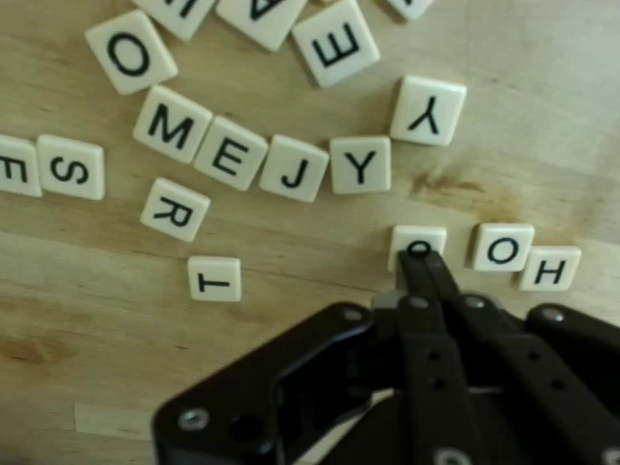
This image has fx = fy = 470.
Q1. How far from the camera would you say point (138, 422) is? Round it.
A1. approximately 23 centimetres

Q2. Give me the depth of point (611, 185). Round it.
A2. approximately 15 centimetres

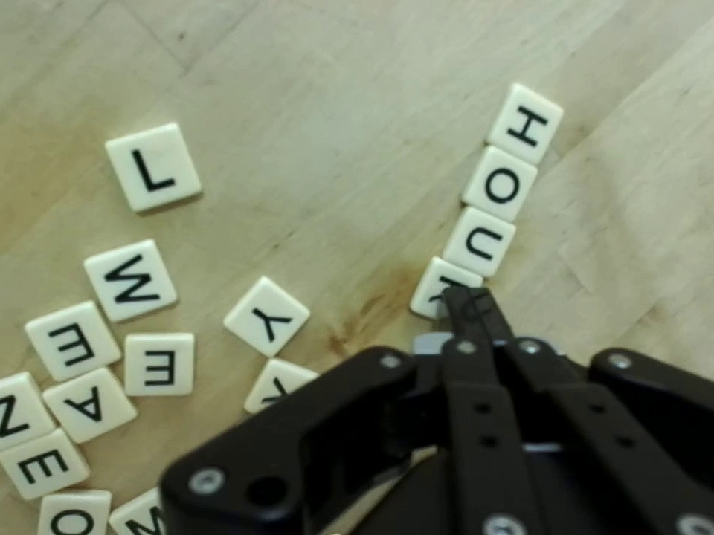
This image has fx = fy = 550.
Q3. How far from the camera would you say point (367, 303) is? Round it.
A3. approximately 17 centimetres

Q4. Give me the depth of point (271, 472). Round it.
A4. approximately 9 centimetres

